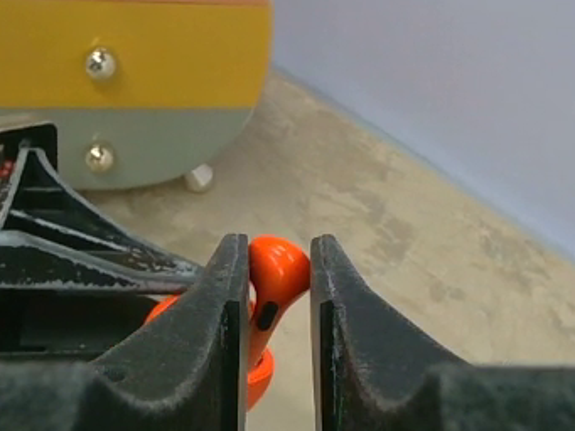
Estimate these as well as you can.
i need the depth for point <172, 379>
Measure in cm. Return JSON.
Answer: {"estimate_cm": 7.2}
i need the depth for point <532, 24>
Measure in cm. Return JSON.
Answer: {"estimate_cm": 52.8}
i need the depth for point <508, 327>
Measure in cm. Return JSON.
Answer: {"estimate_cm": 49.4}
i need the depth for point <211, 142>
Measure in cm. Return JSON.
Answer: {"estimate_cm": 49.2}
i need the depth for point <208, 59>
Measure in cm. Return JSON.
Answer: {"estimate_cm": 44.0}
i need the depth for point <324, 287>
Measure in cm. Return JSON.
Answer: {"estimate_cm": 11.1}
